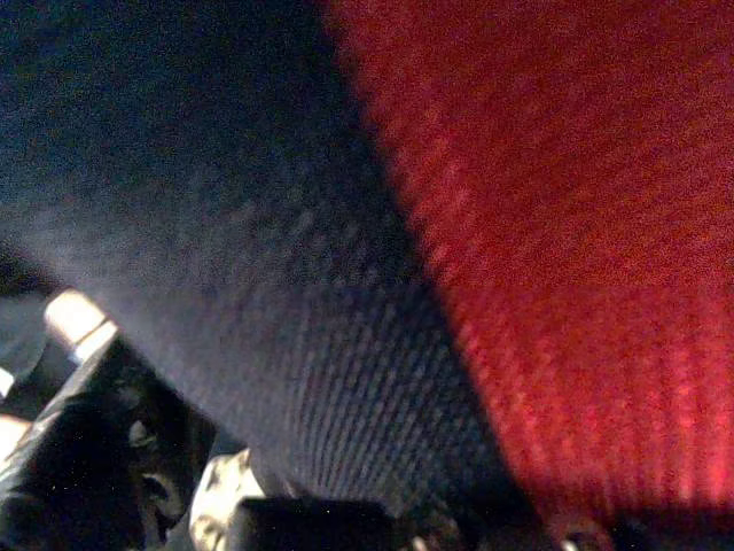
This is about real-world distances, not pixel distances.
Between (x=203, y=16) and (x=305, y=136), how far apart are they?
0.82 inches

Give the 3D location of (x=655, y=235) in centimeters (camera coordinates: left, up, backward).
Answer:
(-4.5, 0.5, -7.2)

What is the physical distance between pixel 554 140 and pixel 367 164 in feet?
0.09

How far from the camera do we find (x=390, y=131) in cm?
7.2

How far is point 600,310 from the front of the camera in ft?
0.27

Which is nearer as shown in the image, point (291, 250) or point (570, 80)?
point (570, 80)

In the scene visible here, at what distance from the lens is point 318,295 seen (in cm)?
8.5

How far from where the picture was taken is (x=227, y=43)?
0.207ft

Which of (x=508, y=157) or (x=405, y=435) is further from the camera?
(x=405, y=435)

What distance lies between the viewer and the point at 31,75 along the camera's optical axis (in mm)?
69

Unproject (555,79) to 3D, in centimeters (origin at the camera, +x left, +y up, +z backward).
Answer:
(-2.5, 2.5, -6.1)

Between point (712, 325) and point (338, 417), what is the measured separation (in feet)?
0.23

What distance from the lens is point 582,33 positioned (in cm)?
4.9

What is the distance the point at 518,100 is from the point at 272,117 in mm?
36

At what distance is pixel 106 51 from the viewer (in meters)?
0.07

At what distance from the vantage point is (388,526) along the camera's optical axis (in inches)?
2.80

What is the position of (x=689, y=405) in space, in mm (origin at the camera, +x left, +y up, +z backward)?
(-58, -24, -84)

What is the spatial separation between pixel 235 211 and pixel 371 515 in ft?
0.18

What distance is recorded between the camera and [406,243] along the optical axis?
3.16 inches

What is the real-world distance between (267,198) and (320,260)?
1.4 centimetres

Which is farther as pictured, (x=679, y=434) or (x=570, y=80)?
(x=679, y=434)
